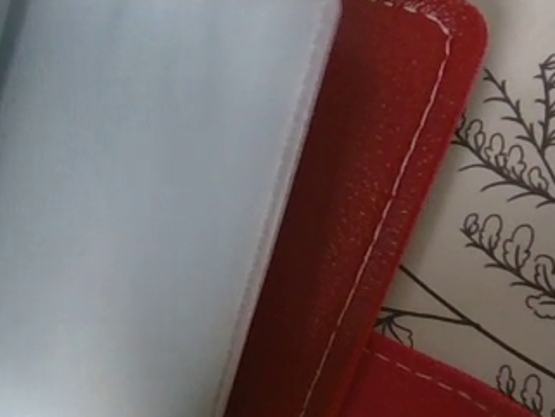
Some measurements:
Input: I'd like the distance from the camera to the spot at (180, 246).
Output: Roughly 0.092m.
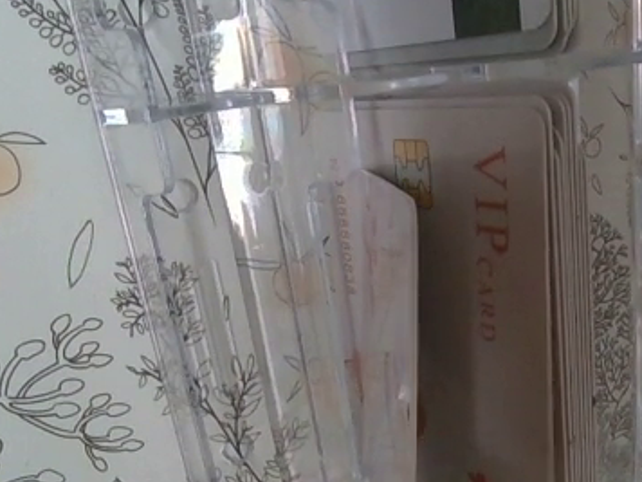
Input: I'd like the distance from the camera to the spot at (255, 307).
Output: Roughly 0.164m.
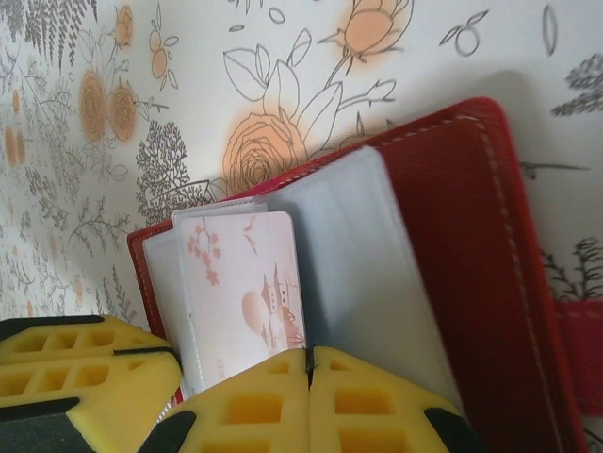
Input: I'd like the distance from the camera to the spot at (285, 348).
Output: Roughly 0.099m.
